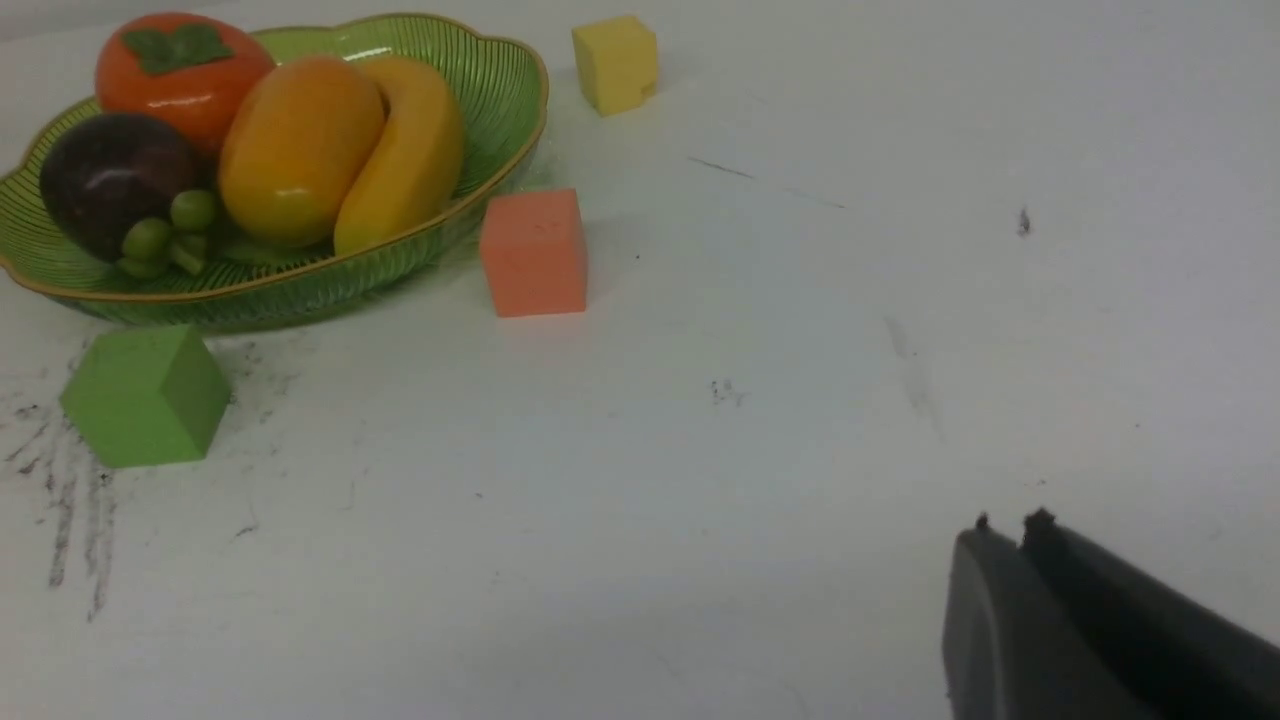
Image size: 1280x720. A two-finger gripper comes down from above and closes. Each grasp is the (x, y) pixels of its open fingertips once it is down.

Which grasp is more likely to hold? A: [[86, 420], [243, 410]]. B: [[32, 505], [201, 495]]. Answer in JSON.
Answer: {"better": "A", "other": "misses"}

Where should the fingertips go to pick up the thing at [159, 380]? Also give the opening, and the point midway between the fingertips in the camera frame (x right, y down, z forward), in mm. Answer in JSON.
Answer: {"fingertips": [[65, 428], [262, 404]], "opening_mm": 71, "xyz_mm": [-176, 14, 323]}

